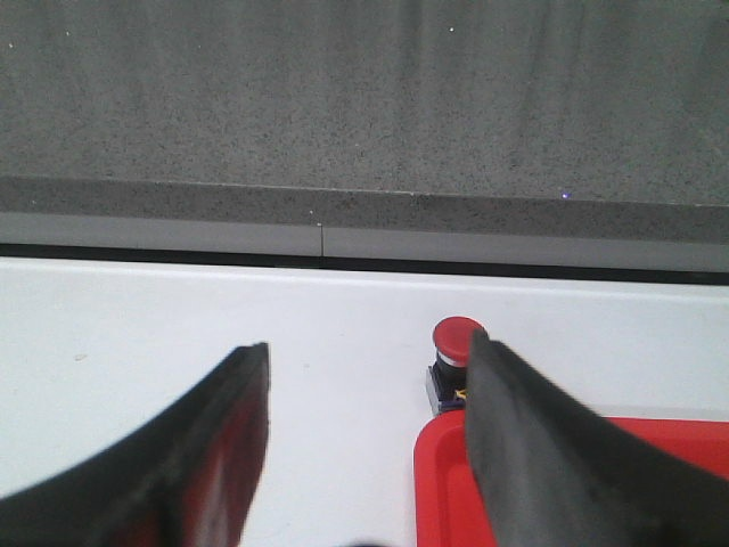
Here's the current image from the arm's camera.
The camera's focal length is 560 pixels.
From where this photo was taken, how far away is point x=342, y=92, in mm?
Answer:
637
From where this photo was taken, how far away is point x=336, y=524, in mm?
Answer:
355
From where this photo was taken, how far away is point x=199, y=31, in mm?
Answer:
788
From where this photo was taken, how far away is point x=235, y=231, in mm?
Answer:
524
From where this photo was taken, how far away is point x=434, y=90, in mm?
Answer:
648
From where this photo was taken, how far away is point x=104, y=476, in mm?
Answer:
70
